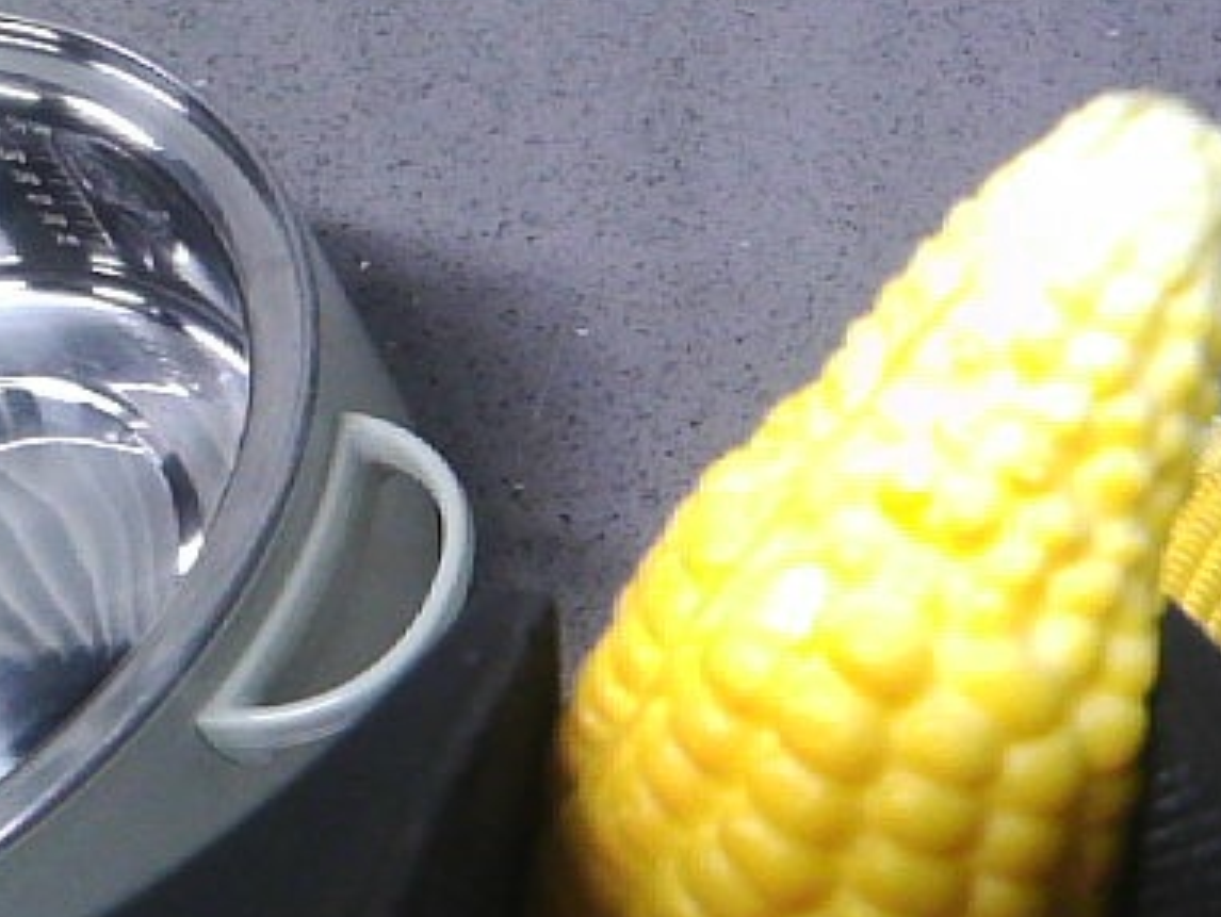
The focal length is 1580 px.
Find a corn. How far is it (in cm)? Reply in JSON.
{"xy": [848, 746], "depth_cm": 9.3}
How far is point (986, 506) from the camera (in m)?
0.10
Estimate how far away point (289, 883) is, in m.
0.08
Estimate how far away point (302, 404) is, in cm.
33.8
